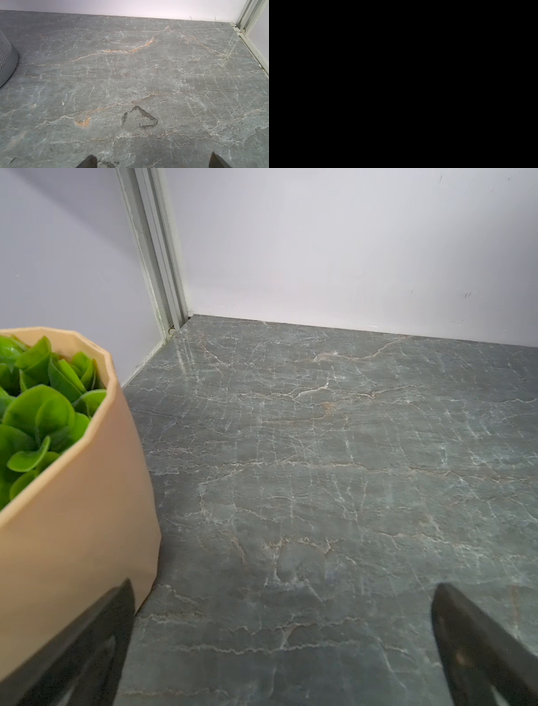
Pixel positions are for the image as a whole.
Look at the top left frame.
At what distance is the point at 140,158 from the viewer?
5.99 inches

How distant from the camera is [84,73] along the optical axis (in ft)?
0.813

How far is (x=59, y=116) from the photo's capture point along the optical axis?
0.196 metres

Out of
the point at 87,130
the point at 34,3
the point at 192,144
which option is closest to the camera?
the point at 192,144

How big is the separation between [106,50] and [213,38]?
253 mm

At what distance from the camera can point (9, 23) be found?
0.372 metres

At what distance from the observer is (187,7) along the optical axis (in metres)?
0.376

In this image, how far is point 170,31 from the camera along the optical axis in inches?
12.76

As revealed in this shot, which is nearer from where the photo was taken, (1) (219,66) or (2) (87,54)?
(1) (219,66)

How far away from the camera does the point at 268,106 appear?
0.579 ft

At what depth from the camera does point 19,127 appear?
0.191 m

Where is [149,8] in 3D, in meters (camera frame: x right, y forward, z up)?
(0.048, 0.393, 0.210)

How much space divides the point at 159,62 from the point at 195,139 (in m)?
0.147

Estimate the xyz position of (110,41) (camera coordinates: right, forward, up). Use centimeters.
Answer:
(-5.1, 30.9, 9.0)

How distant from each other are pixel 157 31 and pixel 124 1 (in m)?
0.145

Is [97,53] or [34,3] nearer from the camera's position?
[97,53]

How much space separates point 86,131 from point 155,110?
0.310 feet
